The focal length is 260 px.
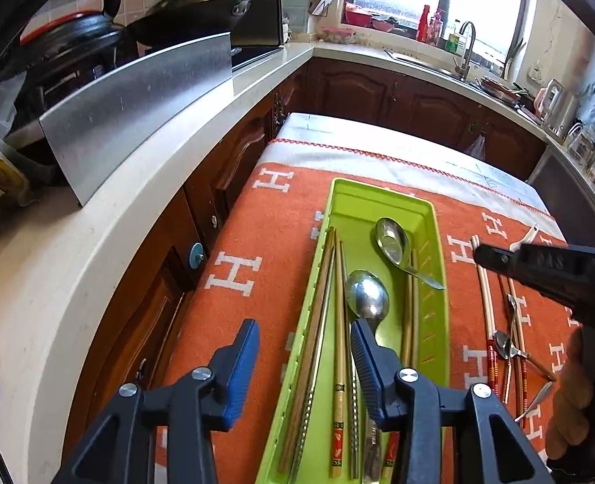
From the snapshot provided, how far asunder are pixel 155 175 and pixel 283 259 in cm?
14.5

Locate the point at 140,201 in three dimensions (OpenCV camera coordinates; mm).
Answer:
(-122, -34, 171)

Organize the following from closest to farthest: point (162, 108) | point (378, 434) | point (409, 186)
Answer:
point (378, 434)
point (162, 108)
point (409, 186)

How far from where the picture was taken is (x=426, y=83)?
2.406 feet

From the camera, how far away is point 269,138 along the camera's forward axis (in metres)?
0.575

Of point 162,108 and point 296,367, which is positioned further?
point 162,108

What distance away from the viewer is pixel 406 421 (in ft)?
0.177

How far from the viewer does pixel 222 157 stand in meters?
0.354

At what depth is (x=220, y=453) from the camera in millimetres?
135

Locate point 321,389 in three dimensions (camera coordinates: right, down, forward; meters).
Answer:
(0.018, 0.114, 0.174)

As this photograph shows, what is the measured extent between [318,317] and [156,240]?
178 mm

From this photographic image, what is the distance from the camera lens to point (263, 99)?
0.448 metres

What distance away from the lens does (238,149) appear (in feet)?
1.369

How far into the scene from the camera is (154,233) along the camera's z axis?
0.752 feet

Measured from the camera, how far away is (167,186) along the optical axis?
204 millimetres

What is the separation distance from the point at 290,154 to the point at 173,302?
269 millimetres

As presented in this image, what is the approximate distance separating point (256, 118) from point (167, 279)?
0.338 metres

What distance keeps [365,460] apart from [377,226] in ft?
0.754

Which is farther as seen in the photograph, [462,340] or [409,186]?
[409,186]

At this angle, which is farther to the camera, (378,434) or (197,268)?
(197,268)

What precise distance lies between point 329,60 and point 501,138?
77.8 cm

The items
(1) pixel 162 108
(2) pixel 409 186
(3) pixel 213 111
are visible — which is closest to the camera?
(1) pixel 162 108

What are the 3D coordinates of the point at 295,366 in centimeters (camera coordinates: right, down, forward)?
(-0.1, 8.3, 15.7)
